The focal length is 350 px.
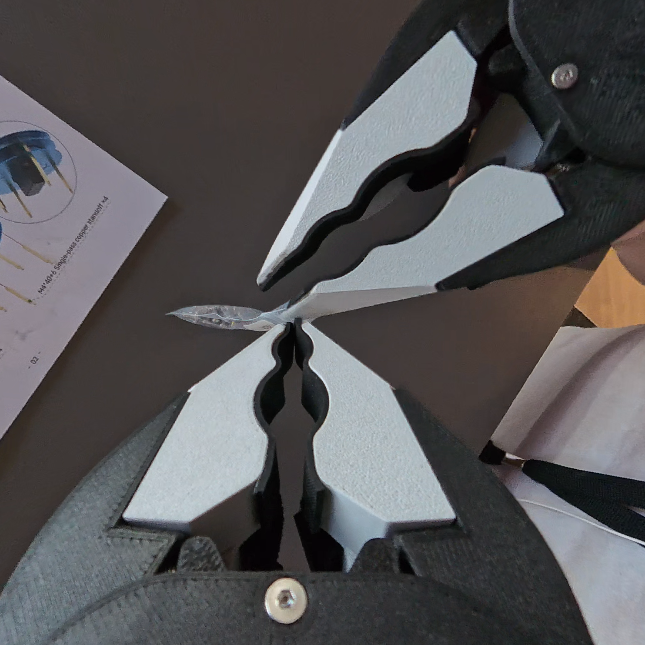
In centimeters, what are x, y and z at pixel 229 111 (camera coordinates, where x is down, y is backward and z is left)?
(-10.8, -19.2, 5.0)

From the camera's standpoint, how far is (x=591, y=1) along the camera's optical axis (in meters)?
0.107

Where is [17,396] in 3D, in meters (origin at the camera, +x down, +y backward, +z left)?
(0.038, -0.158, 0.151)

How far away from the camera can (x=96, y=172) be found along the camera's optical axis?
0.567ft

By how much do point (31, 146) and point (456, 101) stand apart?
0.185 meters

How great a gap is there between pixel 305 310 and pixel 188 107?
0.128 m

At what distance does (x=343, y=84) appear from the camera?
0.688ft

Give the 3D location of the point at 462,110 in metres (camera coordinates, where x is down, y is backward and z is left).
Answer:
(-0.064, -0.120, -0.042)

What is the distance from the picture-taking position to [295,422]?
0.199 m

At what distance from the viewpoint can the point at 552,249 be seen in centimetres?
11.6

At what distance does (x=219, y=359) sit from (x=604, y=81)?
17.6cm

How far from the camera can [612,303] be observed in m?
1.477

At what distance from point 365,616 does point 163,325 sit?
166mm

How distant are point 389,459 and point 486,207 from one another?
0.088 meters

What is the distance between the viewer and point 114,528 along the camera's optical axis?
0.057 meters

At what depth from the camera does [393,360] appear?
21.7 cm

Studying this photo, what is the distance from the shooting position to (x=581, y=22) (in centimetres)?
10.8
